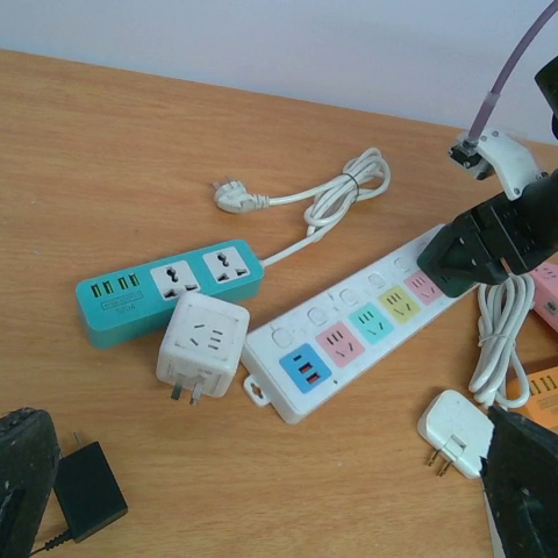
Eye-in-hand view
> Starting at the white adapter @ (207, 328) in the picture, which direction, right or left, leads horizontally to the white power strip @ (306, 355)?
Right
> Which side of the white adapter, left or right in the image, would need padding to protect it from a sideways knock against the white power strip @ (306, 355)?
Right
